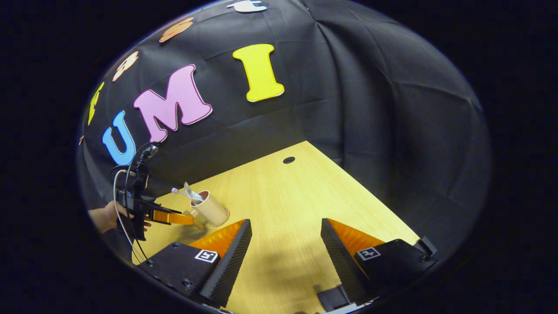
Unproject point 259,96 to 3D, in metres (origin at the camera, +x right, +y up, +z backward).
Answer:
(-0.086, 0.308, -0.529)

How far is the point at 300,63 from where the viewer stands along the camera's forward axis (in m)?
0.48

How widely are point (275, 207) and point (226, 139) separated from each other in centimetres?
40.8

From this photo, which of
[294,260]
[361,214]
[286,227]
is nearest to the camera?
[294,260]

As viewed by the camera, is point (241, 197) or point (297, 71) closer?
point (241, 197)

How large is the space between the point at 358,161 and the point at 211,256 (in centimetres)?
72.5

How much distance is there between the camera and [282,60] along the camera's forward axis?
18.14 inches

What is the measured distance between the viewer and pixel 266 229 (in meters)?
0.30

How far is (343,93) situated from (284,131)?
1.147 ft

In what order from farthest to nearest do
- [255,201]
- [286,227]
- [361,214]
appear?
[255,201] > [286,227] > [361,214]

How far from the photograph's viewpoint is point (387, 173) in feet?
1.69

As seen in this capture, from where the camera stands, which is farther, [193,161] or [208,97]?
[193,161]

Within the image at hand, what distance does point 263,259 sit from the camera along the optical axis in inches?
8.70

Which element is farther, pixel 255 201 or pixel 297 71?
pixel 297 71

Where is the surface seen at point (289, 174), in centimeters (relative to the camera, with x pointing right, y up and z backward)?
(3.4, -5.4, -48.4)

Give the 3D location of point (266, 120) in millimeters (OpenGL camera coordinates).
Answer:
(-59, 202, -597)

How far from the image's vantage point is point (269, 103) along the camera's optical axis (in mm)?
557

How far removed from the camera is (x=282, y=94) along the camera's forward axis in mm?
550

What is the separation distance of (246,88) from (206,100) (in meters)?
0.18

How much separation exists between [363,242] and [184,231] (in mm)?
507

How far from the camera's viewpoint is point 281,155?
63.8 centimetres

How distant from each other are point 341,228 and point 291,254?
7.13 inches

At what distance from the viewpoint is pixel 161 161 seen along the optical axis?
529 mm
